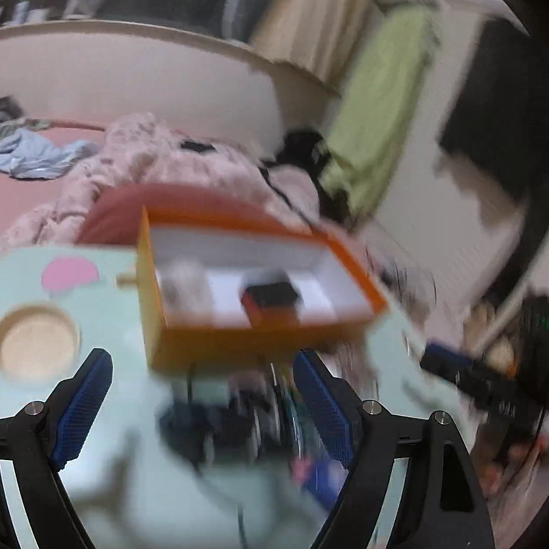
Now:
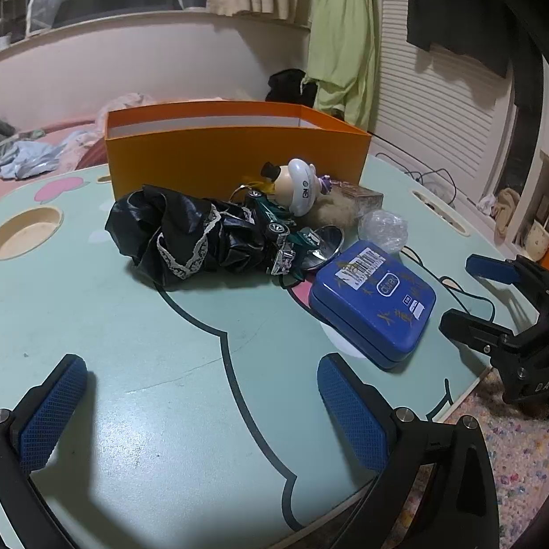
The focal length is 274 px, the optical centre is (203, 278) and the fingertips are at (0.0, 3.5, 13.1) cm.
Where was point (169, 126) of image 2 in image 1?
[204, 245]
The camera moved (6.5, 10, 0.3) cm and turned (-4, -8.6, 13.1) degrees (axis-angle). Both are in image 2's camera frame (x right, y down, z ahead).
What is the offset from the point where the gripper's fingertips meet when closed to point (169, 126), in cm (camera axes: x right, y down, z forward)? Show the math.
In image 1: (204, 245)
Lens distortion: too large to triangulate
Estimated depth ~ 25.5 cm
Right of the camera ~ -3.6 cm
Down from the camera ~ -16.0 cm
From the fingertips = (right, down, depth) - fingertips = (-3.6, -16.0, 25.5) - (0.0, 3.5, 13.1) = (-3.6, -19.5, 12.4) cm
Between the fingers? no
